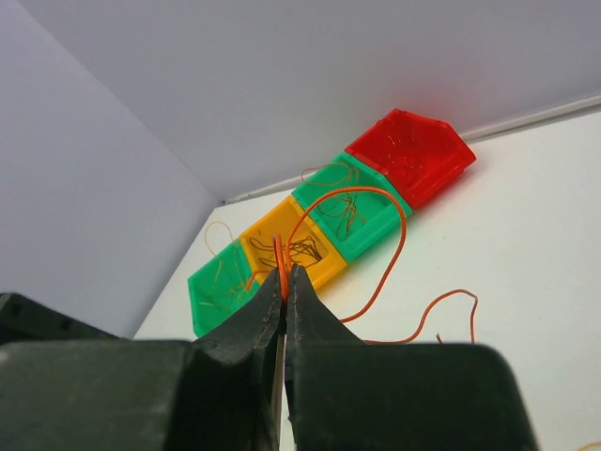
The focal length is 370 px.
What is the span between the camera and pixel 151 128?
90.6 cm

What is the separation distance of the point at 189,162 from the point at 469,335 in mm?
795

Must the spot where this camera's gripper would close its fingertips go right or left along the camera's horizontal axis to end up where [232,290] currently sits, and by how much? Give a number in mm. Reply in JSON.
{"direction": "left", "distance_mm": 123}

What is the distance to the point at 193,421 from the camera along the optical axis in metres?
0.035

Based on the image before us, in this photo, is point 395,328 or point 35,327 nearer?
point 35,327

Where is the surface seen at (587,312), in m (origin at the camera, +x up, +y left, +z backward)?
(-0.079, -0.269, -0.346)

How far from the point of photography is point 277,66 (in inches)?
25.99

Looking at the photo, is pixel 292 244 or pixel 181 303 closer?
pixel 292 244

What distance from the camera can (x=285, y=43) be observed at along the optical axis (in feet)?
2.038

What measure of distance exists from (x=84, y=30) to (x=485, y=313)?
2.864 ft

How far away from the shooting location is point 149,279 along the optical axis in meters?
0.869

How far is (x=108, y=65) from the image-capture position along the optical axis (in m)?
0.789

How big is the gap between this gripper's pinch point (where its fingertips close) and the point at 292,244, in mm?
522

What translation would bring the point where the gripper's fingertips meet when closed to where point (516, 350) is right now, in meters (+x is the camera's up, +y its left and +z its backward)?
(-0.100, -0.213, -0.209)

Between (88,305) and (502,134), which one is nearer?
(502,134)

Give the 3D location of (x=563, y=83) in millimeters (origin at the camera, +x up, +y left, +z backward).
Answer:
(207, -373, -523)

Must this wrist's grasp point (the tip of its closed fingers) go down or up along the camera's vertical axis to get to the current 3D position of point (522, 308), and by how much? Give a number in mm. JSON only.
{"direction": "down", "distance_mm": 64}

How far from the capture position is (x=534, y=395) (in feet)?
1.069

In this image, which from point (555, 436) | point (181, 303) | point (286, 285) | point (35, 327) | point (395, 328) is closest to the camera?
point (286, 285)

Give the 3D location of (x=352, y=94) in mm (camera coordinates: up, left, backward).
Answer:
(237, -88, -655)

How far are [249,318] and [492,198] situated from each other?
0.491m

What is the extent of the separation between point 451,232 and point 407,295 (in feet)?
0.355

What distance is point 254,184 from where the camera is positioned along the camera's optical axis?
947 millimetres

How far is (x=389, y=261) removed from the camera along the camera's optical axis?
52.8cm

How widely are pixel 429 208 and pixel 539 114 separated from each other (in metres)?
0.219

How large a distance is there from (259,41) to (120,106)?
42.2 cm

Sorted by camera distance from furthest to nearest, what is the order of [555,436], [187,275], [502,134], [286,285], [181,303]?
1. [187,275]
2. [181,303]
3. [502,134]
4. [555,436]
5. [286,285]
